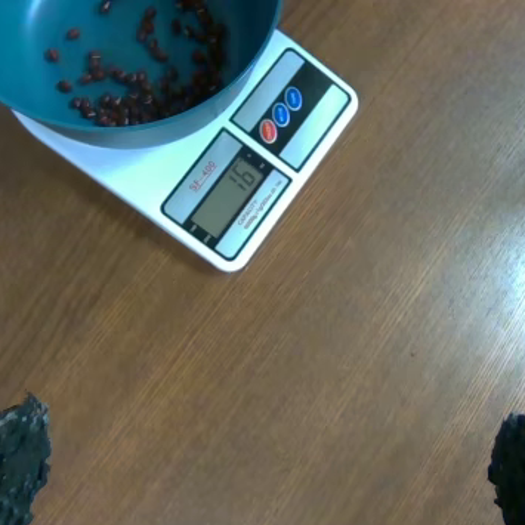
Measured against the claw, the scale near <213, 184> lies left.
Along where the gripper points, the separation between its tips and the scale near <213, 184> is 22 cm.
